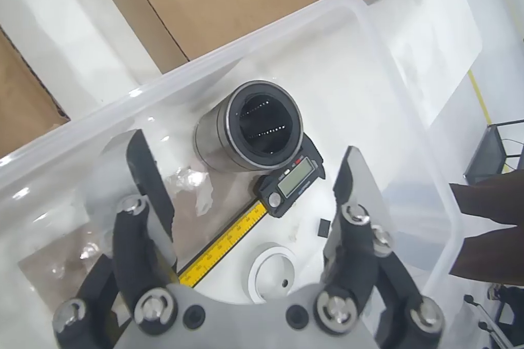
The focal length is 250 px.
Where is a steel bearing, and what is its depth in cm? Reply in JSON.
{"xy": [213, 142], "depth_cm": 14.9}
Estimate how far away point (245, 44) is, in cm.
11.0
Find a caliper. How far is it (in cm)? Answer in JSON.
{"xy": [295, 180], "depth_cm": 21.3}
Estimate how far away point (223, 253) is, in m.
0.186
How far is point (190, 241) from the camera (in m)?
0.182
